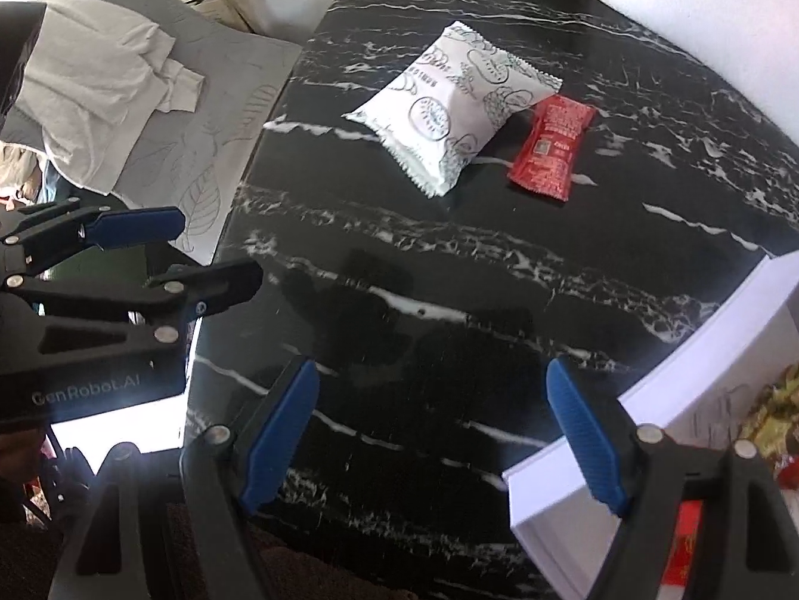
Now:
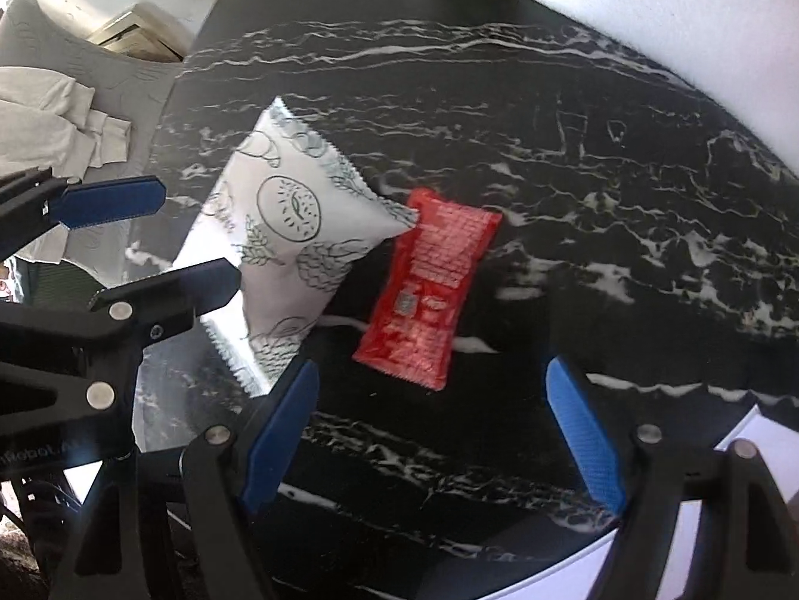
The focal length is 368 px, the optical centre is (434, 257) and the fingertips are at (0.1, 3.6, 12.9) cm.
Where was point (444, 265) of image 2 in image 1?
[567, 126]
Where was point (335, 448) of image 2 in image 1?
[477, 256]
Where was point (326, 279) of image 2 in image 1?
[497, 118]
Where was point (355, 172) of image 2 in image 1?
[523, 60]
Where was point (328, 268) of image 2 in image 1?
[500, 110]
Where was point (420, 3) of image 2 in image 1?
out of view
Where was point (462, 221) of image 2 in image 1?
[574, 105]
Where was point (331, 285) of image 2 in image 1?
[497, 125]
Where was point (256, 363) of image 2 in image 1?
[441, 162]
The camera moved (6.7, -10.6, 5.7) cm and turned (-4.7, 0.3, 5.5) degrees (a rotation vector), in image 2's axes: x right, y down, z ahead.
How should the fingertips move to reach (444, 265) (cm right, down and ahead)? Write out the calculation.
In image 1: (567, 126)
Lens distortion: too large to triangulate
Depth: about 13.9 cm
Right of the camera = (x - centre x) * depth / focal length = (444 - 434) * 13.9 / 368 = 0.4 cm
Down from the camera = (y - centre y) * depth / focal length = (265 - 257) * 13.9 / 368 = 0.3 cm
Offset = (right, down, depth) - fingertips = (0.4, 0.3, 13.9) - (0.1, 3.6, 12.9) = (0.3, -3.3, 1.0) cm
Between the fingers? no
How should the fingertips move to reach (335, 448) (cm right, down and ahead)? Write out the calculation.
In image 1: (477, 256)
Lens distortion: too large to triangulate
Depth: about 14.8 cm
Right of the camera: about -4.5 cm
Down from the camera: about 8.7 cm
Offset = (right, down, depth) - fingertips = (-4.5, 8.7, 14.8) - (0.1, 3.6, 12.9) = (-4.6, 5.1, 1.9) cm
Between the fingers? no
